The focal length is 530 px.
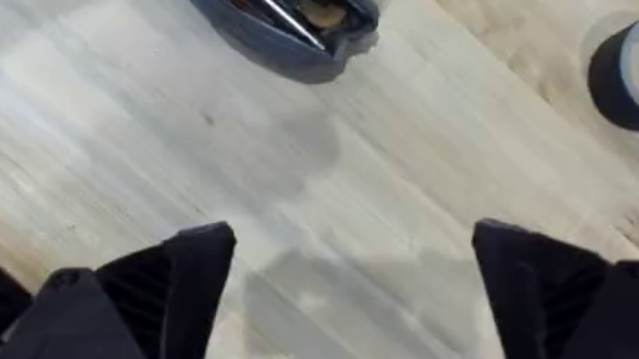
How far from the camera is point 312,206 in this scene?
1.478 feet

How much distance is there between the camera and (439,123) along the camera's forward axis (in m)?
0.46

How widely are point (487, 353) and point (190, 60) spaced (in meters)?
0.36

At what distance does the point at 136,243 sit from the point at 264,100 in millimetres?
158

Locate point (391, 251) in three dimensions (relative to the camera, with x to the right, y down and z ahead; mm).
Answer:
(62, 62, 450)

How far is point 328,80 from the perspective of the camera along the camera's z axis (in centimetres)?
46.0

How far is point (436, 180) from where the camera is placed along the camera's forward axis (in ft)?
1.50

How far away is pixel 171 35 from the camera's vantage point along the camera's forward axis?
45.6 centimetres

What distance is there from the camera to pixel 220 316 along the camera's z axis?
439mm

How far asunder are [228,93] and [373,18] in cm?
13.5

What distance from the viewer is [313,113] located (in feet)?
1.50

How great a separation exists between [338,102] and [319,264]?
140 mm

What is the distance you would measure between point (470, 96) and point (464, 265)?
0.15 meters

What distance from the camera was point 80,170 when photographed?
0.44 meters

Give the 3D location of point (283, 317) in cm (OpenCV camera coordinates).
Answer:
(-3.0, 11.6, 44.1)

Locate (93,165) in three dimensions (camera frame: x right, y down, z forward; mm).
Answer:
(-184, -11, 444)

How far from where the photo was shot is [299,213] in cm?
44.9

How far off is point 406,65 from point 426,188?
0.359 feet
